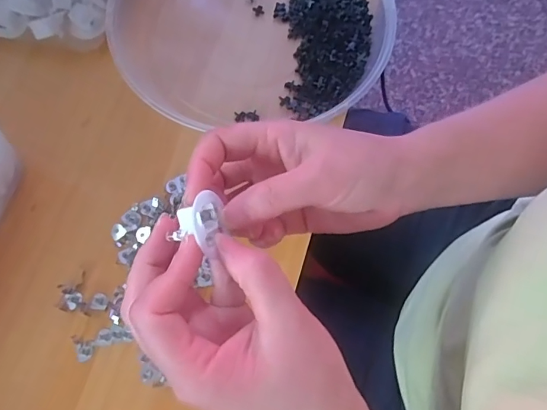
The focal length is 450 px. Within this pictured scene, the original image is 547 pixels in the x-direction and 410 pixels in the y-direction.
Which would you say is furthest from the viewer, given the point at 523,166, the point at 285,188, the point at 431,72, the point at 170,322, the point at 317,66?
the point at 431,72

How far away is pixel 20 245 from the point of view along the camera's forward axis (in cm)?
35.0

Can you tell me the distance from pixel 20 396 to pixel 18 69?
29.5 cm

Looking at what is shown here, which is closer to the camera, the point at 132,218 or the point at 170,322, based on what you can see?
the point at 170,322

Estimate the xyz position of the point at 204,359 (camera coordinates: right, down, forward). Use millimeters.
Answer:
(-29, 65, 192)

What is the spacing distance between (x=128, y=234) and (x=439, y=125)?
236 mm

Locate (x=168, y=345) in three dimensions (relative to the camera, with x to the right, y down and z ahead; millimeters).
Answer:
(-44, 57, 187)

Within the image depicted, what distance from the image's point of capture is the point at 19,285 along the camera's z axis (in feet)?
1.13

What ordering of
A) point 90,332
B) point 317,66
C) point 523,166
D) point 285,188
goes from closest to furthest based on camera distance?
point 285,188 → point 523,166 → point 90,332 → point 317,66

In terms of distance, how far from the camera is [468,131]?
0.908ft

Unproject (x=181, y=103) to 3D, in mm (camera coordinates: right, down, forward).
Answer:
(-81, -89, 380)

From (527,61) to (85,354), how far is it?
116.8 cm

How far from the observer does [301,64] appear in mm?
389

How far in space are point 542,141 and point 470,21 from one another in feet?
3.21

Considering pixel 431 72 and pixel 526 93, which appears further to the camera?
pixel 431 72

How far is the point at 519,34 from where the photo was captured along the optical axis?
3.657ft

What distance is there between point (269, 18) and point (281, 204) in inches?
9.97

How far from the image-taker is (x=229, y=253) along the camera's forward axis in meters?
0.21

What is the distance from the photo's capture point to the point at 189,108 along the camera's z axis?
379mm

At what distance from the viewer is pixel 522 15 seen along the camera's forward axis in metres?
1.15

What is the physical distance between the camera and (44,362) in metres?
0.33

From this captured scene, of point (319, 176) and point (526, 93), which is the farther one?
point (526, 93)

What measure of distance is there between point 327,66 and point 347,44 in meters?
0.03
